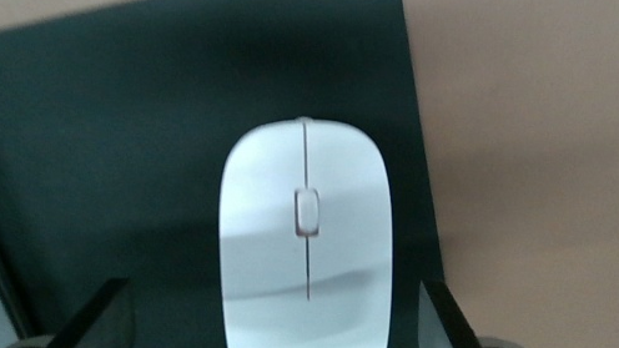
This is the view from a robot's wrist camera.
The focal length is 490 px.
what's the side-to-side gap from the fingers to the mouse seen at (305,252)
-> right by 0.9 centimeters
